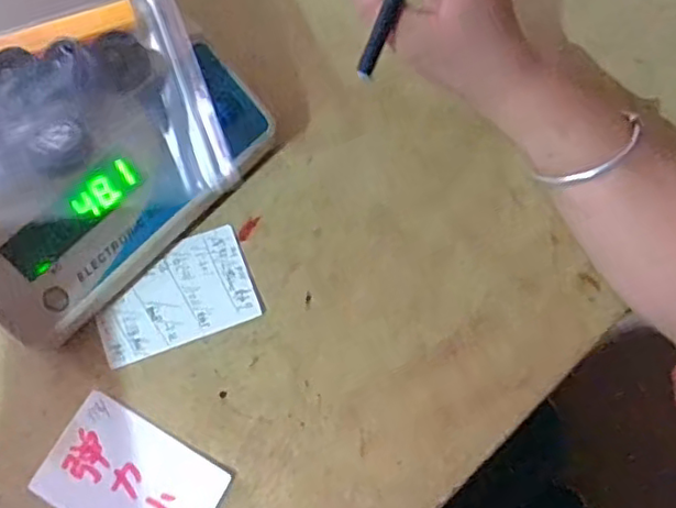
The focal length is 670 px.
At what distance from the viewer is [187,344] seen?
385mm

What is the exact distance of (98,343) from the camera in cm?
37.7

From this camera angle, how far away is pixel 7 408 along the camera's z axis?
366 mm

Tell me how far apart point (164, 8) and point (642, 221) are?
28.5 centimetres

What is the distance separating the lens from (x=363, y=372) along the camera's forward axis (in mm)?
392

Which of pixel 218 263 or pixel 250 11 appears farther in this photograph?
pixel 250 11

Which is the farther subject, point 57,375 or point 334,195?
point 334,195

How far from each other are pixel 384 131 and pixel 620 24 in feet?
0.64

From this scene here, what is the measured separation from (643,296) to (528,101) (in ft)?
0.43

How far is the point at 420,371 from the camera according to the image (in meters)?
0.40

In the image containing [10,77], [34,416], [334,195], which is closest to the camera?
[10,77]

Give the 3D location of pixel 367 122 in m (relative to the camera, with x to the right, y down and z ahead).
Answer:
(0.018, -0.086, 0.433)

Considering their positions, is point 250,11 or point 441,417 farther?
point 250,11

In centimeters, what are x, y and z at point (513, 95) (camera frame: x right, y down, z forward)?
(9.9, -9.1, 38.2)

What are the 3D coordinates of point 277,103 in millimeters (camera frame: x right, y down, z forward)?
(-40, -99, 435)

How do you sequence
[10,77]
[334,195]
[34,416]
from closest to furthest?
1. [10,77]
2. [34,416]
3. [334,195]

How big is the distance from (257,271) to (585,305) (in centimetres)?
20.0

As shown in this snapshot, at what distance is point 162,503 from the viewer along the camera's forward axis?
1.185 feet

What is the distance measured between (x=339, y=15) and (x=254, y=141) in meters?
0.13

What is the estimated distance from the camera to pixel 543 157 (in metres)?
0.40

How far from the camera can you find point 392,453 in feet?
1.25

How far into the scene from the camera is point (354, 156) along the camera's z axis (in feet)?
1.40

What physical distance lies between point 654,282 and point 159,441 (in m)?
0.29
